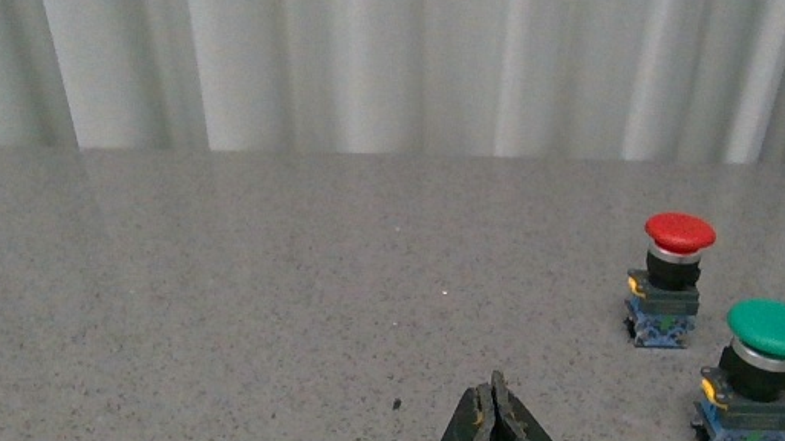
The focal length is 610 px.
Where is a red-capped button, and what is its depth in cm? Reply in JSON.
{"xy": [675, 231], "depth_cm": 34.2}
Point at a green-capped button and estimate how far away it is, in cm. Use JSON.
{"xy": [778, 329], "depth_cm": 26.0}
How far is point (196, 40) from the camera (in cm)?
62.8
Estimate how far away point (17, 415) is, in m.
0.314
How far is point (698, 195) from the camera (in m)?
0.587
